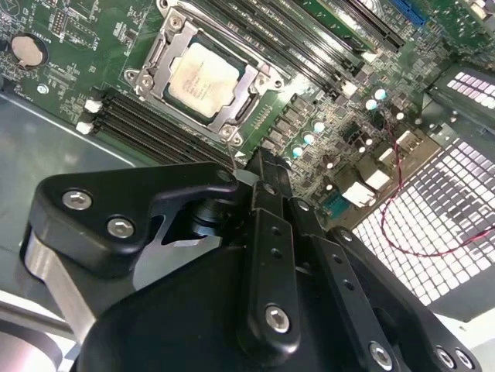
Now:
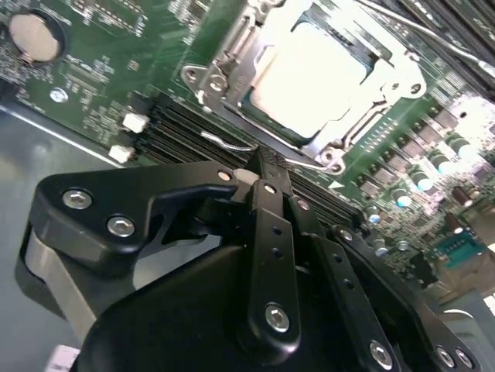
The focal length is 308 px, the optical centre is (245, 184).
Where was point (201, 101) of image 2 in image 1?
[138, 93]
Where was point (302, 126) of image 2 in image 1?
[205, 110]
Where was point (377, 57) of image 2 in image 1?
[246, 64]
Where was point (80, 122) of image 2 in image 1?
[57, 107]
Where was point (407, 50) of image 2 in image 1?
[266, 60]
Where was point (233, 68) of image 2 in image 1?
[155, 71]
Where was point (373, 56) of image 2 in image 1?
[244, 63]
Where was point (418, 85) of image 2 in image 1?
[279, 82]
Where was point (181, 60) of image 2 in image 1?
[123, 66]
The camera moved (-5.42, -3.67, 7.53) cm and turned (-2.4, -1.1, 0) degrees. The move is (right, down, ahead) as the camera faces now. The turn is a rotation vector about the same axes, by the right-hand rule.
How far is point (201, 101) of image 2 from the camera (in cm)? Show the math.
In image 1: (138, 93)
Lens distortion: small
Corrected for the turn = (138, 93) rotated by (2.4, 1.1, 0) degrees = (143, 79)
Shift in x = 143 − 201 = -58 px
Pixels from centre = 143 − 245 = -102 px
Depth = (focal length × move right − pixels from centre × move ahead) ÷ shift = (308 × (-5.42) − (-102) × 7.53) ÷ (-58) = (-1669.36 − (-768.06)) ÷ (-58) = -901.3 ÷ (-58) = 15.5 cm
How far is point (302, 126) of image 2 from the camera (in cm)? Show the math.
In image 1: (205, 110)
Lens distortion: small
Corrected for the turn = (205, 110) rotated by (2.4, 1.1, 0) degrees = (211, 96)
Shift in x = 211 − 302 = -91 px
Pixels from centre = 211 − 245 = -34 px
Depth = (focal length × move right − pixels from centre × move ahead) ÷ shift = (308 × (-5.42) − (-34) × 7.53) ÷ (-91) = (-1669.36 − (-256.02)) ÷ (-91) = -1413.34 ÷ (-91) = 15.5 cm
